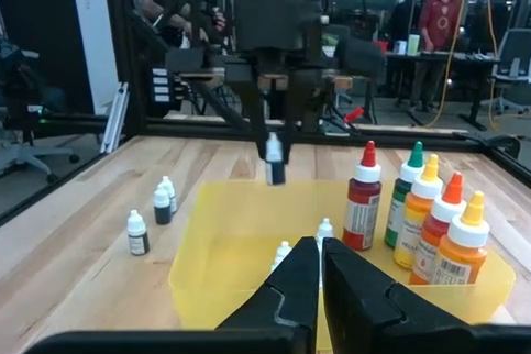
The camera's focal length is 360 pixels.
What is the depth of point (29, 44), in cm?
258.4
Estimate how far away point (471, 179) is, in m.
0.61
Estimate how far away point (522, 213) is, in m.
0.50
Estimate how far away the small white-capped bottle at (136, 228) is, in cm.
39.3
